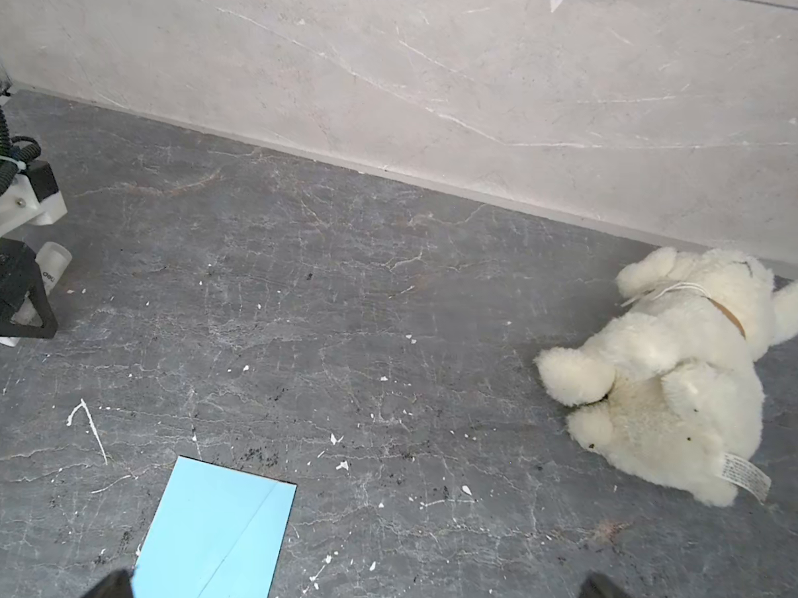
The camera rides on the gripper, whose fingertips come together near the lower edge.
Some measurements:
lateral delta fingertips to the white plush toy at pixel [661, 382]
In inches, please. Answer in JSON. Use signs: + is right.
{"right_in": 9.5}
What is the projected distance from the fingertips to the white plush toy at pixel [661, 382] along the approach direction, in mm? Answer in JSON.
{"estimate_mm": 233}
